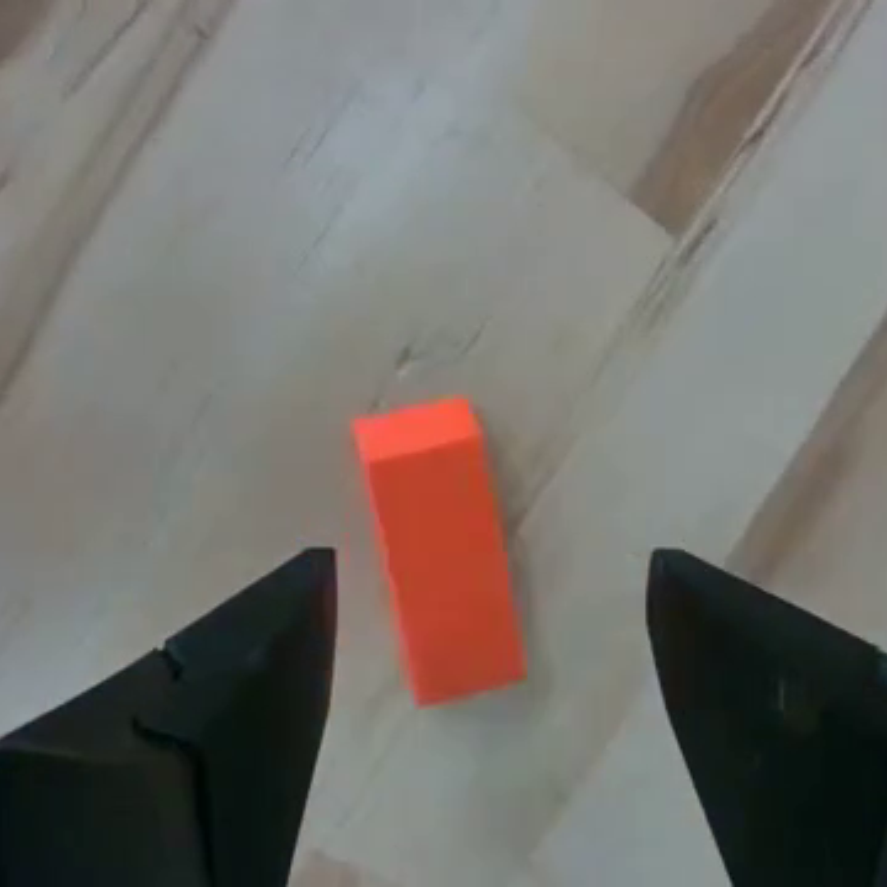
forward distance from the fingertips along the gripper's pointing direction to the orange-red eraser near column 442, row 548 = 2.4cm
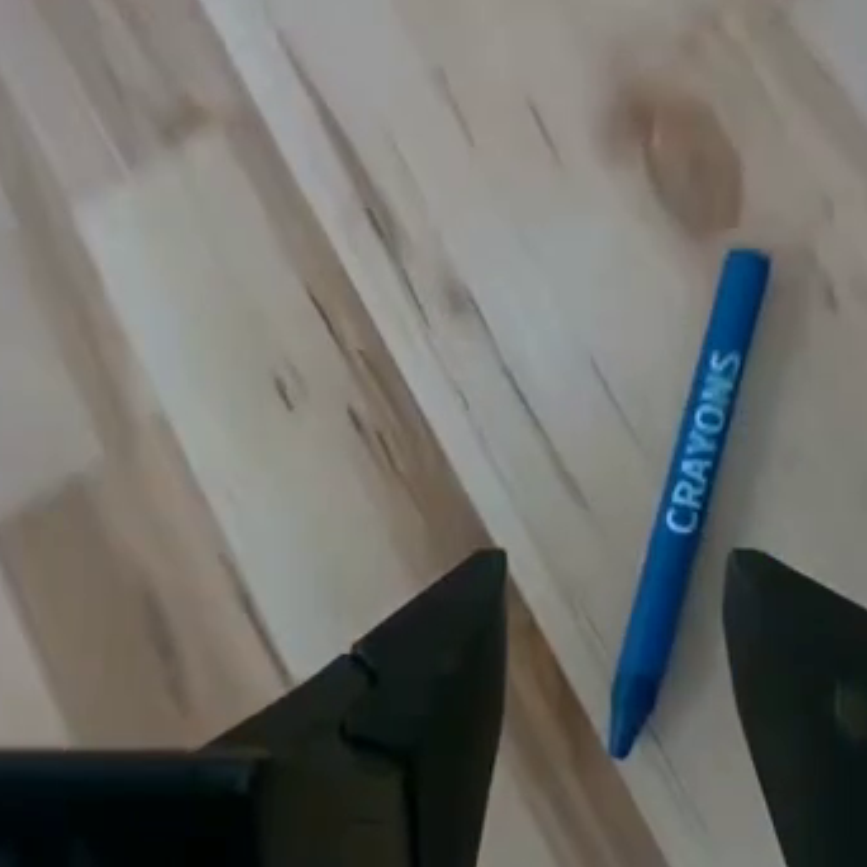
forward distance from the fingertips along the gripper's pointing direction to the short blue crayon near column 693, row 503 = 3.1cm
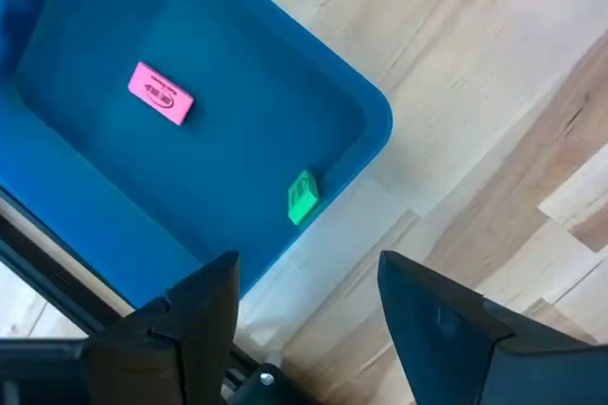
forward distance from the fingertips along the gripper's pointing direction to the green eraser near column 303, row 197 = 10.1cm
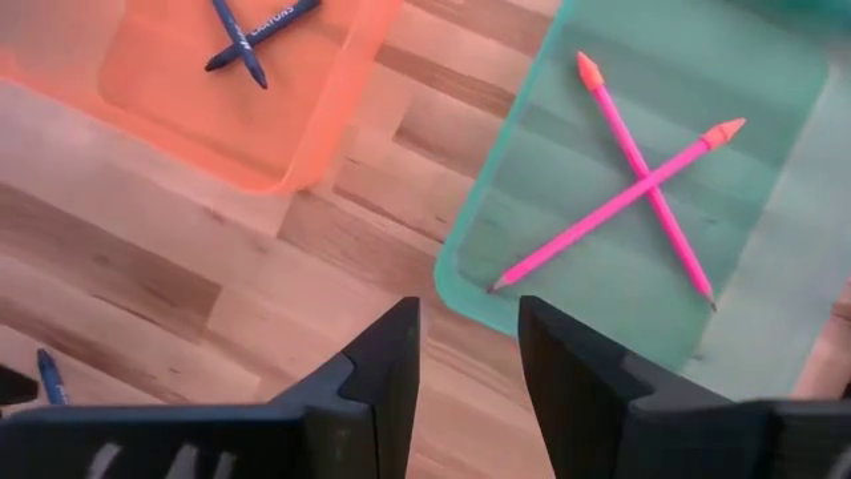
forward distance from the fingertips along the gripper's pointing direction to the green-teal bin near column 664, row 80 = 20.3cm
